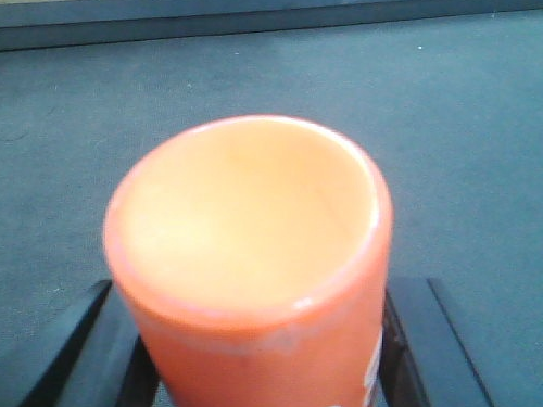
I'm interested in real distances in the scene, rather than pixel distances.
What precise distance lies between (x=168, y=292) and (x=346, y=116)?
67.4cm

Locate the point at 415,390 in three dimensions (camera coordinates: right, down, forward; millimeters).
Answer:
(22, 28, 84)

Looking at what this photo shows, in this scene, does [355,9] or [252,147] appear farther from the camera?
[355,9]

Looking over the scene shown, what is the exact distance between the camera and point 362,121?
724 mm

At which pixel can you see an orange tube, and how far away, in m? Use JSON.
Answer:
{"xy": [253, 251], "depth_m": 0.084}

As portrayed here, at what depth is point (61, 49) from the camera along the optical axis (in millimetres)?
865

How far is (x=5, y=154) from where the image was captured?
654 mm

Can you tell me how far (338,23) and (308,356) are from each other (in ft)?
3.072

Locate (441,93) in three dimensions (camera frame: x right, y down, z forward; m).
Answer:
(0.248, -0.160, 0.779)

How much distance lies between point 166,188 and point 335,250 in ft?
0.108

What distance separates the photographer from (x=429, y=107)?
0.751 m

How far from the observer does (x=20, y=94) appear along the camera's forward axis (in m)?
0.758

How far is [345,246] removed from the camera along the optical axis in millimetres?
83

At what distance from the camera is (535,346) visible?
1.547 feet

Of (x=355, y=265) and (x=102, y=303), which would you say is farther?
(x=102, y=303)

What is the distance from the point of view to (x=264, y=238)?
0.282 feet

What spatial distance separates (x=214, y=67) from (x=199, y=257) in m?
0.775

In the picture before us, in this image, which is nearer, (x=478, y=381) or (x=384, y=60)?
(x=478, y=381)
